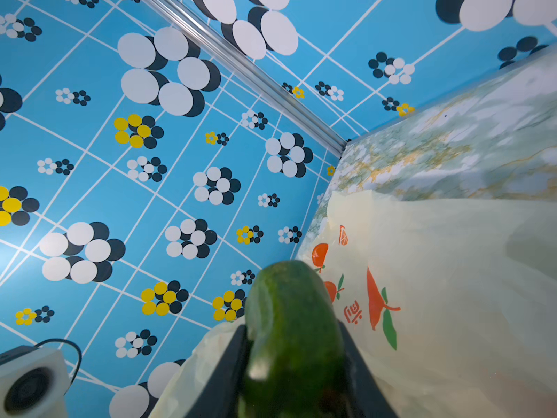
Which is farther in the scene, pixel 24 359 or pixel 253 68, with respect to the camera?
pixel 253 68

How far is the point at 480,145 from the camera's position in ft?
0.94

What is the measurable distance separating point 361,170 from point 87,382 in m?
0.74

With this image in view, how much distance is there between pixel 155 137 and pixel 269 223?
1.168ft

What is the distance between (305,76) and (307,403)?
61.7 centimetres

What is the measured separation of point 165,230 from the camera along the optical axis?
579 mm

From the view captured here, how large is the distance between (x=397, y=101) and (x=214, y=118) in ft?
1.46

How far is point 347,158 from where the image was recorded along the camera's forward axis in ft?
1.99

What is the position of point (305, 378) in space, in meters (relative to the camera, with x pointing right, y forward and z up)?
(0.008, 0.067, -0.045)

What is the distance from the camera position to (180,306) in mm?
587

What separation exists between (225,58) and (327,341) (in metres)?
0.70

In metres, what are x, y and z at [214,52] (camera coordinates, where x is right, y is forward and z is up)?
(-0.167, 0.609, 0.386)

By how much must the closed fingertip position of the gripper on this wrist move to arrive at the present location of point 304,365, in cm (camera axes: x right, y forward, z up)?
(0.5, -2.8, 0.6)

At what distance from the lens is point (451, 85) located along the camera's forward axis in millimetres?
401

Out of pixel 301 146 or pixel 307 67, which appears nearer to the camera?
pixel 307 67

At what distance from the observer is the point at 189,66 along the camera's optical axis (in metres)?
0.60

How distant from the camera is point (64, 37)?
1.694ft

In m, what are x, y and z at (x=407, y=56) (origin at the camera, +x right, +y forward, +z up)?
(0.230, 0.402, 0.255)

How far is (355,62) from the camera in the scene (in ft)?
1.53

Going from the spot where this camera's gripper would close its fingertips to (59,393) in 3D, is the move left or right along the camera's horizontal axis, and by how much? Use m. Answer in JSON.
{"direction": "left", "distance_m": 0.141}

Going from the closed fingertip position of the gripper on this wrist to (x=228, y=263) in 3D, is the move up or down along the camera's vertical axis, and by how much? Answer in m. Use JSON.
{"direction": "down", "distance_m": 0.087}

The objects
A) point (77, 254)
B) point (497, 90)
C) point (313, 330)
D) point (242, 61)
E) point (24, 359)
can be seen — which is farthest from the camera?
point (242, 61)

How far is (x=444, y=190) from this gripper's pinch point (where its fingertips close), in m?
0.31

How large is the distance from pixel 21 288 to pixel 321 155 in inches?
29.86

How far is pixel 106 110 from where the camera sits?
1.775ft

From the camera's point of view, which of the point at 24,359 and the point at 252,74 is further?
the point at 252,74

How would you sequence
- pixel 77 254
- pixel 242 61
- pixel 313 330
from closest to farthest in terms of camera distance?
pixel 313 330, pixel 77 254, pixel 242 61
